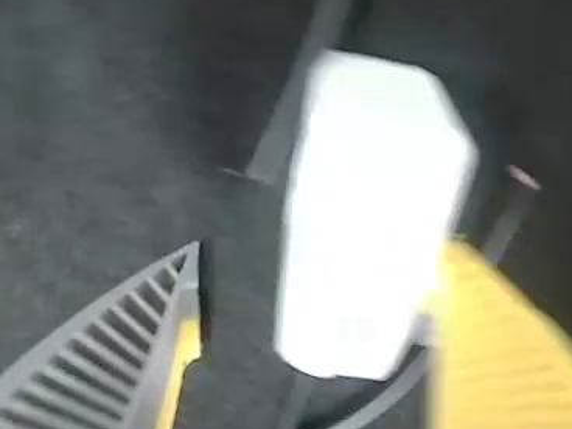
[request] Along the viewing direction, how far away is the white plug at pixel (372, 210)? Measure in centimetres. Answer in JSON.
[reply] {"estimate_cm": 11.2}
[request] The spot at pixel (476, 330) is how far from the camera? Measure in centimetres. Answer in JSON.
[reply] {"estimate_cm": 10.5}
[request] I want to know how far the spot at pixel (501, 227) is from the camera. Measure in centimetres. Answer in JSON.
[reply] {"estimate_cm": 14.4}
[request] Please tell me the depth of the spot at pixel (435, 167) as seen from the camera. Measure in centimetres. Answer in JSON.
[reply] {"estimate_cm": 11.0}
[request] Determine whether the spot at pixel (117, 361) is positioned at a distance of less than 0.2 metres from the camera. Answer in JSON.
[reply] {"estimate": true}
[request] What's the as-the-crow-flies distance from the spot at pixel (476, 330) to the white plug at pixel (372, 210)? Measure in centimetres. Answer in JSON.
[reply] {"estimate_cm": 2.3}
